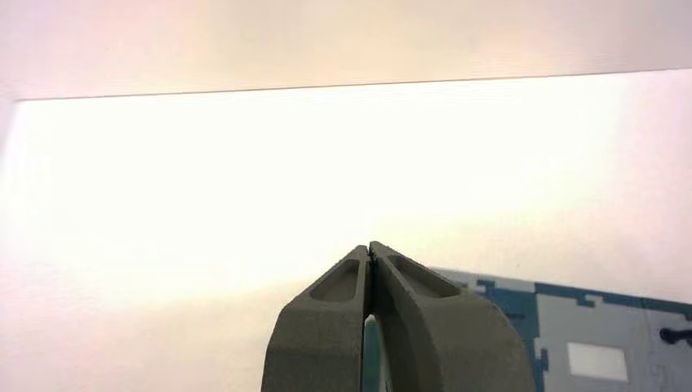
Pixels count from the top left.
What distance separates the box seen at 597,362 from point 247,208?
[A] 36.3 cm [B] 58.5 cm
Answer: A
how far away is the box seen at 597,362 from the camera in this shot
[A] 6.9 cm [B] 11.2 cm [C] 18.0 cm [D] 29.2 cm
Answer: D
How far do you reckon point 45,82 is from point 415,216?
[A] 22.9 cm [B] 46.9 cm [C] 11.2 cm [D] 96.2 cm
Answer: B
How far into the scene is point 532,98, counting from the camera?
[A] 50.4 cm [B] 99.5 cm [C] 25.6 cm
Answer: A
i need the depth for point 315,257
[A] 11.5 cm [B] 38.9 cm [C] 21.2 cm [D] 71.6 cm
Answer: B
